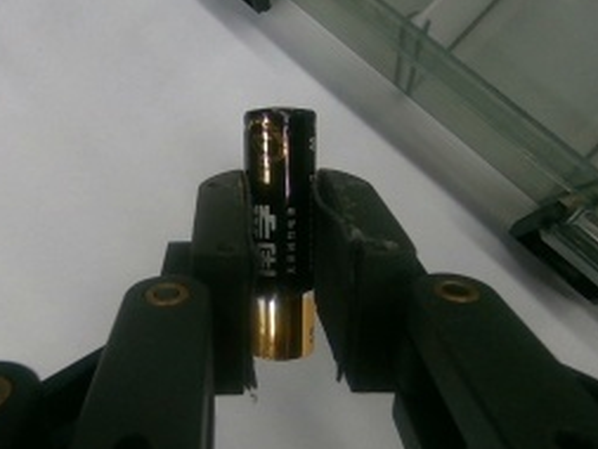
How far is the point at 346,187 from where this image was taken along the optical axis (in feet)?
0.299

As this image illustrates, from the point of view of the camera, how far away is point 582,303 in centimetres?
13.7

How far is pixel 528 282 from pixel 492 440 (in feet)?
0.312

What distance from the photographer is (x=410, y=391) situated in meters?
0.075

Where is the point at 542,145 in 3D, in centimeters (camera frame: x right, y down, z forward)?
(4.6, -1.5, 10.3)

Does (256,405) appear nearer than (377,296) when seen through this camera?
No

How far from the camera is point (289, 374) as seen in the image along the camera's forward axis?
0.143m

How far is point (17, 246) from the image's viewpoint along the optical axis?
15.8 centimetres

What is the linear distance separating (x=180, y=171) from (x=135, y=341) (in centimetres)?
9.9

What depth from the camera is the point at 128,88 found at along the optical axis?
0.158m

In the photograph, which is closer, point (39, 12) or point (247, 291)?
point (247, 291)

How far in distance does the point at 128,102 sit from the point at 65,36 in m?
0.034

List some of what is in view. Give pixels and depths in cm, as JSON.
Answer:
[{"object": "black-and-gold battery", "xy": [280, 237], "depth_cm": 8.7}]

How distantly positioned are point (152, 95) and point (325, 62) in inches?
2.12

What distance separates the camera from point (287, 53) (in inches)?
6.03

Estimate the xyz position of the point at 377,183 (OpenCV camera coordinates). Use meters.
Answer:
(0.021, -0.012, 0.146)

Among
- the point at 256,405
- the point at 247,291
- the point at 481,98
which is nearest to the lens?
the point at 247,291

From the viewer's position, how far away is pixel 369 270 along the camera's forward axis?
0.073 m
